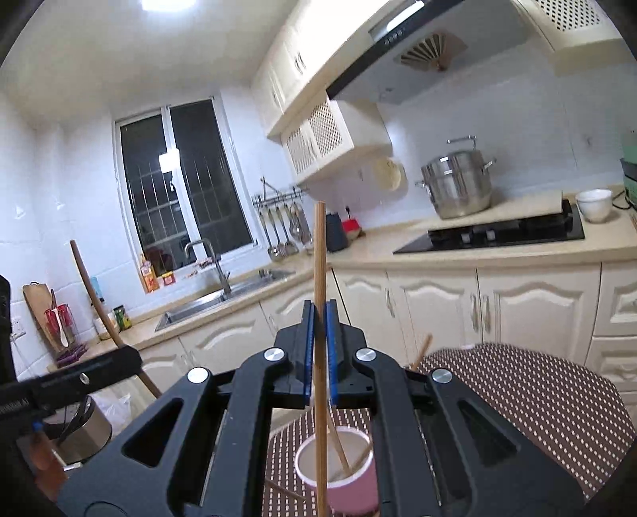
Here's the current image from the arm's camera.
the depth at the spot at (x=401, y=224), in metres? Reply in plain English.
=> Relative to the camera, the spot at (x=401, y=224) sits at a depth of 1.520m.
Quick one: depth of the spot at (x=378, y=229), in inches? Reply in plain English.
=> From where the picture was taken, the spot at (x=378, y=229) is about 67.6in away.
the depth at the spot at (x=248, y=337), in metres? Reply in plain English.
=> Along the camera's viewing axis, the spot at (x=248, y=337) is 1.053m out.
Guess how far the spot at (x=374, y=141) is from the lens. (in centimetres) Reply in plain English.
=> The camera is separated from the spot at (x=374, y=141) by 128.6cm.
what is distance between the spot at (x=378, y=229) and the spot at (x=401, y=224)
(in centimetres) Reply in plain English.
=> Straight-line distance, the spot at (x=378, y=229) to the spot at (x=401, y=224): 22.5cm.
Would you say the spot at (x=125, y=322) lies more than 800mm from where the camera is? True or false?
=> True
